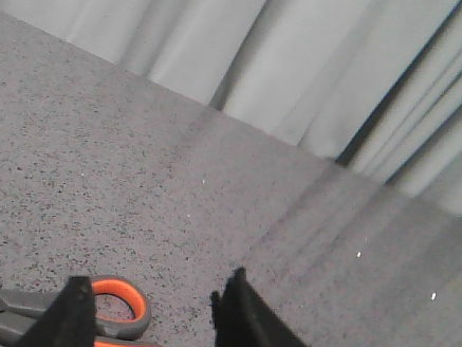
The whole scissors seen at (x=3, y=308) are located 15.7 centimetres from the end effector's fingertips.
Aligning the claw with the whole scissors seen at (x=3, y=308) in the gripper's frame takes 7.3 centimetres left and 7.9 centimetres down.
